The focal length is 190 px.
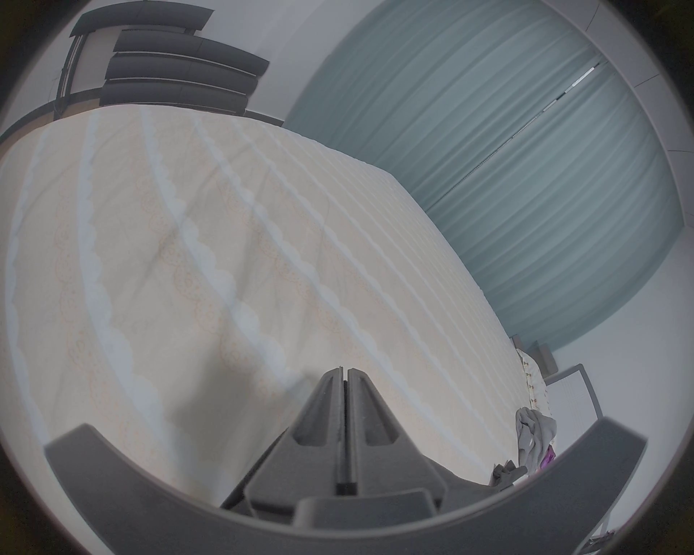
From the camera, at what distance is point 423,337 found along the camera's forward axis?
248 mm

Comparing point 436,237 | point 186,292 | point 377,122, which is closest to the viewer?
point 186,292

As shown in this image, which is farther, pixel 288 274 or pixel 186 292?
pixel 288 274

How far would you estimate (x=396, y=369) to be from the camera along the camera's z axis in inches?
7.11

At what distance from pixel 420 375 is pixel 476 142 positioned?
1.489 metres

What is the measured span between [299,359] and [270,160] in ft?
0.916

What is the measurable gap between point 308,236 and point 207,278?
0.119 m

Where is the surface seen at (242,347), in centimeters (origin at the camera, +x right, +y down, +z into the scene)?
(-6.4, 4.3, 10.3)

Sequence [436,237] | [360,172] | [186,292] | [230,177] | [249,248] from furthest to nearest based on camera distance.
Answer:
[436,237] > [360,172] > [230,177] > [249,248] > [186,292]

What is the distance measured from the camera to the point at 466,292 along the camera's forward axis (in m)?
0.628

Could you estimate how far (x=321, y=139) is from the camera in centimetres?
146.8

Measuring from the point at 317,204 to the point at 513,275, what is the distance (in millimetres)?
1568

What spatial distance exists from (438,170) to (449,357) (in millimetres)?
1330

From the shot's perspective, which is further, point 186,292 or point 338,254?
point 338,254

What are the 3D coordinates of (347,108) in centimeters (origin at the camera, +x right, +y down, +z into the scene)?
(0.8, -142.2, 124.2)

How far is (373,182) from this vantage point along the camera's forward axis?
0.577 meters

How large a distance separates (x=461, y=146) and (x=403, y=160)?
42.5 cm

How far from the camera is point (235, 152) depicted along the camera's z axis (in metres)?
0.202

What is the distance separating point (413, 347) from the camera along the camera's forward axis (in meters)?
0.219

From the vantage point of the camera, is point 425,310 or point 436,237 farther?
point 436,237

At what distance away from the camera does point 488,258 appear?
3.882ft

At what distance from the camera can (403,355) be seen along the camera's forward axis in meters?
0.199

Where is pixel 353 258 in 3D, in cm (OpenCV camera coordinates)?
(0.9, -2.4, 23.9)
